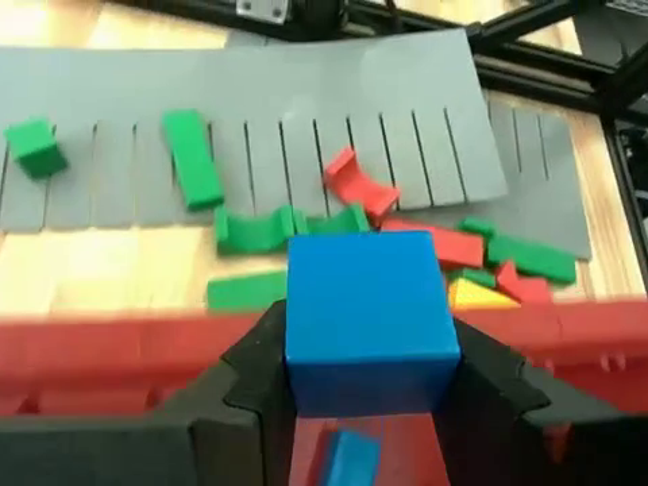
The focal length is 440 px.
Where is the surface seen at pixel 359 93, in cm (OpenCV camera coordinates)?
(3.5, -14.6, 43.0)

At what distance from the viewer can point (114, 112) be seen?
38.4cm

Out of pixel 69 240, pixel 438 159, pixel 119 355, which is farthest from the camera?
pixel 438 159

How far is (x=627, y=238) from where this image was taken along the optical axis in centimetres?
46.1

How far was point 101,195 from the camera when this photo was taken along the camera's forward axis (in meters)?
0.349

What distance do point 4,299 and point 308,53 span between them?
0.343 metres

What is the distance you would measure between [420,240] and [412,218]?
0.316 metres

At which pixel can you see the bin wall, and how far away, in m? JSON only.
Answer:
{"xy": [47, 354], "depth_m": 0.113}

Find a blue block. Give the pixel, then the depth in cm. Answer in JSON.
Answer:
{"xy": [366, 313], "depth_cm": 8.2}

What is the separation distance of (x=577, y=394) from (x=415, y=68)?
0.431m

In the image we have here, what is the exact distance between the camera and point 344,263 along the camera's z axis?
0.088 metres

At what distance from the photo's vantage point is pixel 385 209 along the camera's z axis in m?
0.376

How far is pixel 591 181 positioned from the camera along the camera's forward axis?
1.593ft

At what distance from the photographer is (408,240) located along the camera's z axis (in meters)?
0.091

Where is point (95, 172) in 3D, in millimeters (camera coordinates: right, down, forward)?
(-188, -58, 357)

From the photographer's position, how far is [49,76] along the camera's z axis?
1.264 feet

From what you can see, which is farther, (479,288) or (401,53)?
(401,53)

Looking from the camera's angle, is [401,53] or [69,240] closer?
[69,240]
